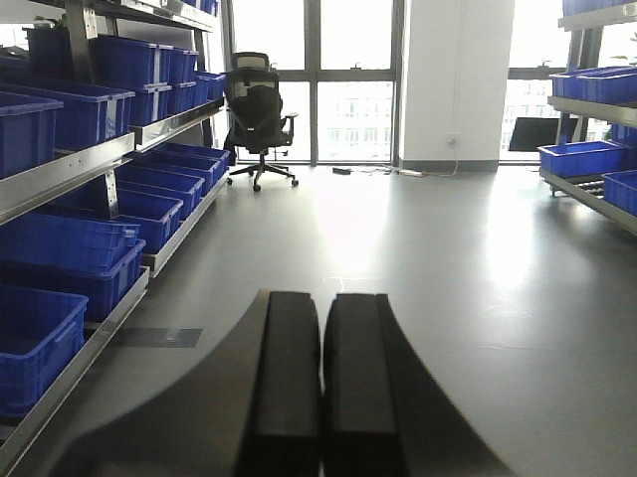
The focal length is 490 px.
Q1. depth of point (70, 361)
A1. 131 cm

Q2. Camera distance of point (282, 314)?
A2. 11 cm

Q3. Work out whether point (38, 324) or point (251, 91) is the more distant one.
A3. point (251, 91)

